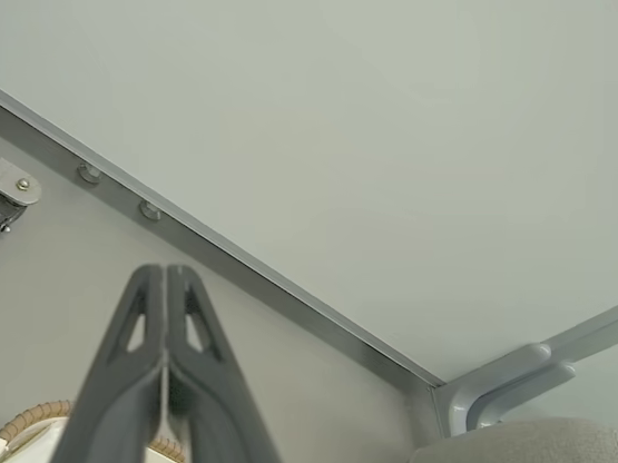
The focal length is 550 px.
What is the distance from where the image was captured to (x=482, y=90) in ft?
2.064

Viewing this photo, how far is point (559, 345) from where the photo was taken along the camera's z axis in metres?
0.891

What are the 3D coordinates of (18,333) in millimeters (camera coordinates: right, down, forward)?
(-298, 107, 513)

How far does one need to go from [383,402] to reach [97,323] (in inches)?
20.37

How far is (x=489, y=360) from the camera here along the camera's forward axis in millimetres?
913

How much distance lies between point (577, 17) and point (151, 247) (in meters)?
0.531

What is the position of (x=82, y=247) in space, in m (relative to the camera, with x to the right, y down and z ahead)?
(-0.282, 0.019, 0.650)

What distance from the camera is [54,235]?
2.048ft

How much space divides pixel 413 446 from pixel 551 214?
42.2 centimetres

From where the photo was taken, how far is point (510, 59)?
23.99 inches

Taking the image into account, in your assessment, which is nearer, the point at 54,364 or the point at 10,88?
the point at 54,364

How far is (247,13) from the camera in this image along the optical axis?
558mm

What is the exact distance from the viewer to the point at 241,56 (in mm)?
585

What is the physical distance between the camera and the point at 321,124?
643 millimetres

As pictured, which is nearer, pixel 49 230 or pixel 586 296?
pixel 49 230

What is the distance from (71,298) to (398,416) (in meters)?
0.585

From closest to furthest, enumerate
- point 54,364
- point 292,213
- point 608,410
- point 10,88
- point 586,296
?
point 54,364, point 10,88, point 292,213, point 586,296, point 608,410

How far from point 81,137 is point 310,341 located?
1.560ft

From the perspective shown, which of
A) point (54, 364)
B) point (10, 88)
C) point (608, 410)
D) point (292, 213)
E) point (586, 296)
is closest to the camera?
point (54, 364)

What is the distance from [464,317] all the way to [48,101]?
0.639 m

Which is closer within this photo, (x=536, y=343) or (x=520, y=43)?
(x=520, y=43)

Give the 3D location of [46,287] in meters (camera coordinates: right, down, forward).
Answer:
(-0.295, 0.064, 0.572)

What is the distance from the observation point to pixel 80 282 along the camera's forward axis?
0.615 m
